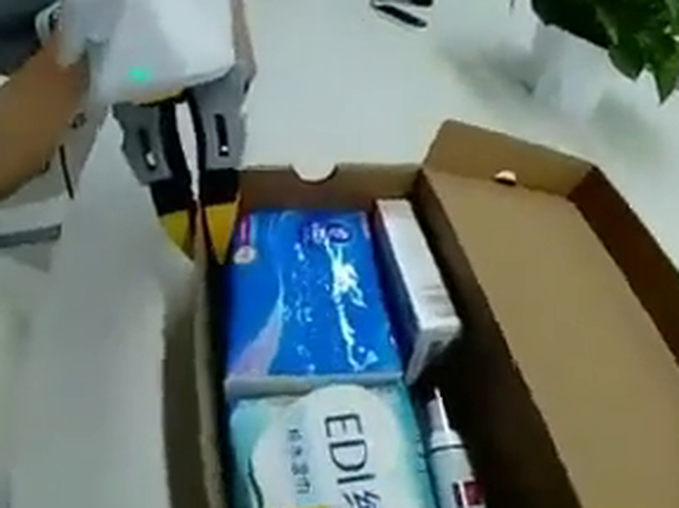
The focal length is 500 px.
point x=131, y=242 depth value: 40 cm.
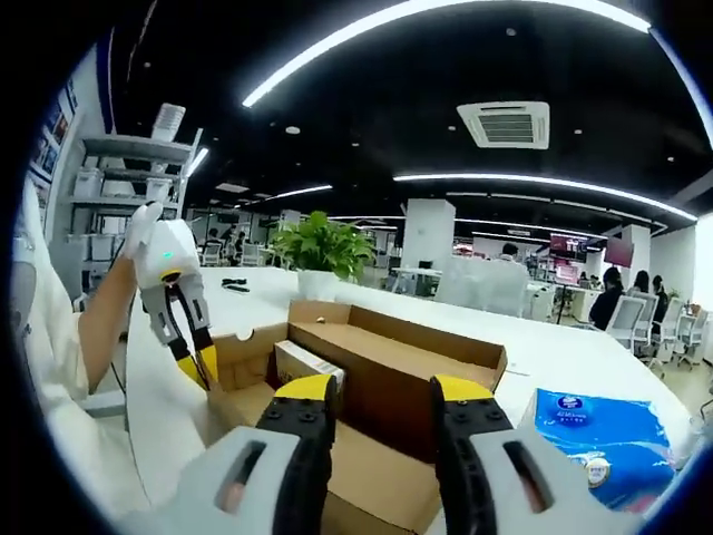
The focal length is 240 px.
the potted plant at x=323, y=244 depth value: 77 cm.
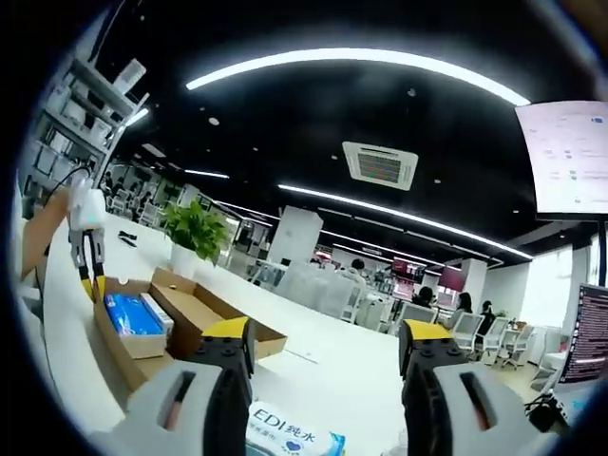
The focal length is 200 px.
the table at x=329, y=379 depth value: 39 cm.
